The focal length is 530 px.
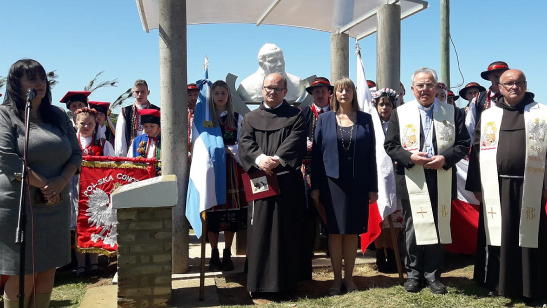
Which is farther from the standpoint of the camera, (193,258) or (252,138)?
(193,258)

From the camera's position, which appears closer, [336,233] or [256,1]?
[336,233]

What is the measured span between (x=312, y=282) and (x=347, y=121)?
1.69 metres

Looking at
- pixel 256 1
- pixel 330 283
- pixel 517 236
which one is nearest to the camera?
pixel 517 236

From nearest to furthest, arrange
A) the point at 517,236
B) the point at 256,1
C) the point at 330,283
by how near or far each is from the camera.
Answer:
1. the point at 517,236
2. the point at 330,283
3. the point at 256,1

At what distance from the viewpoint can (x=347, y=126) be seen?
4.90 m

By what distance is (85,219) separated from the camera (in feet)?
18.3

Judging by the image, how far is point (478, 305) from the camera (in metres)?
4.39

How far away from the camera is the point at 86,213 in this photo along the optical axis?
5.57 meters

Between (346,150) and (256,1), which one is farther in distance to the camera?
(256,1)

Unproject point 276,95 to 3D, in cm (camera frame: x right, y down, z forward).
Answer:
(3, -54, 489)

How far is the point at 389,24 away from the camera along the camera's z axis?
662 cm

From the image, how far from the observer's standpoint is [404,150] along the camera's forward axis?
479 centimetres

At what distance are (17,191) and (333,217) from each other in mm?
2571

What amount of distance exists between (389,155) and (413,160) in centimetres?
32

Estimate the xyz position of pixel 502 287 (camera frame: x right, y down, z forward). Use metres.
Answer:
(1.96, 1.15, 4.48)

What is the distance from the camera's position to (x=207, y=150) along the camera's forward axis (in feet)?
17.6

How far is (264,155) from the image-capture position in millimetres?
4746

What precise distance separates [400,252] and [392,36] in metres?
2.69

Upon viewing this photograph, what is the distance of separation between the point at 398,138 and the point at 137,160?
2.66m

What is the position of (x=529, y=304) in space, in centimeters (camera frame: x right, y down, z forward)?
(217, 127, 441)

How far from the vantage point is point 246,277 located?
5.53 m

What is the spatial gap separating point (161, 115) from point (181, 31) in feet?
2.94
